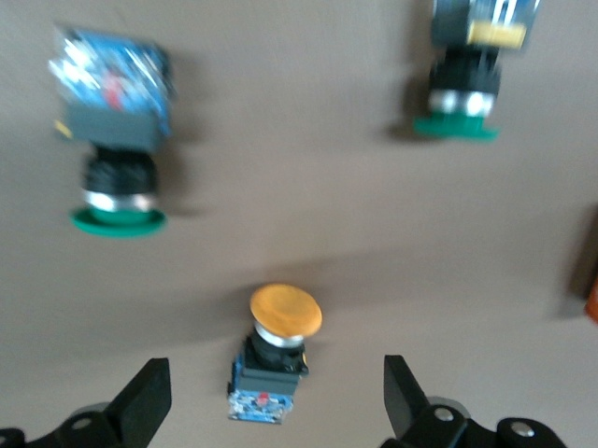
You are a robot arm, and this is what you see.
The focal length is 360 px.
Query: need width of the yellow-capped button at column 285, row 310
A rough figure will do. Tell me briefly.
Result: About 37 mm across.
